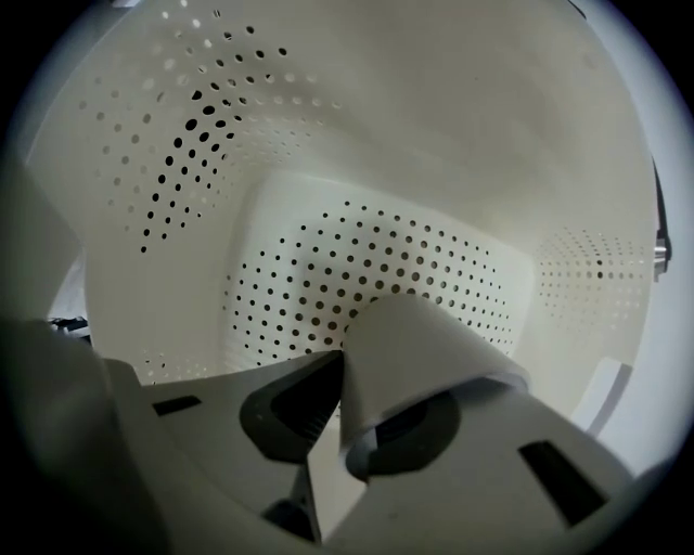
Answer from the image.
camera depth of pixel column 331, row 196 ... 14.1 cm
